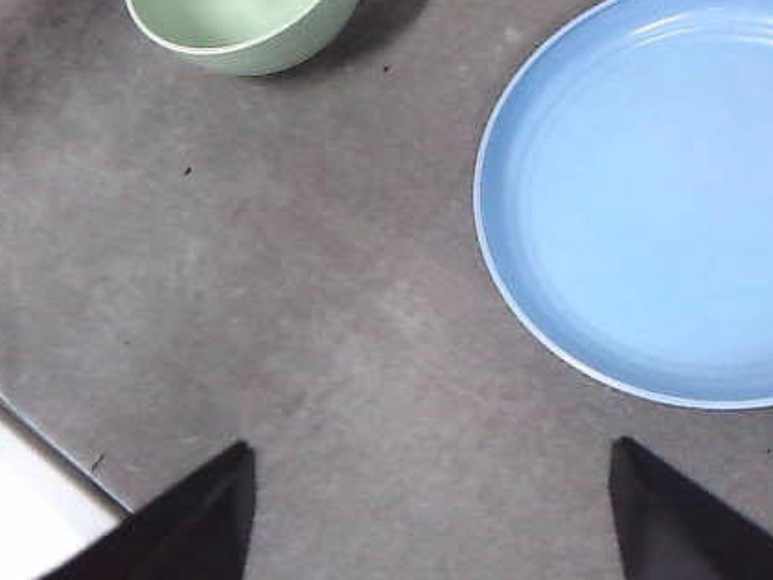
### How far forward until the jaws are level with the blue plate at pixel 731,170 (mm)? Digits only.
253

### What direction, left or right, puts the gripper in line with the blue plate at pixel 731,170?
right

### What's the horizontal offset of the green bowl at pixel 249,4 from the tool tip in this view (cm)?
left: 10.4

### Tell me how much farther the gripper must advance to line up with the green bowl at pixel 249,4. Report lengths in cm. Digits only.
40.1

